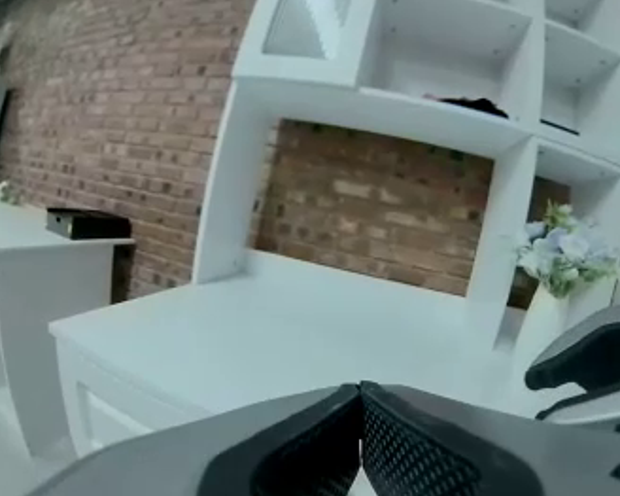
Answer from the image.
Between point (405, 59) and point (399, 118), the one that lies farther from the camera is point (405, 59).
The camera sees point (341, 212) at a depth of 86 cm.
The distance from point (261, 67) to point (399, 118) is 34 cm.
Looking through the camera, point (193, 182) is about 98 cm away.
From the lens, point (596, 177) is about 49 cm away.
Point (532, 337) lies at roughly 38 cm from the camera.
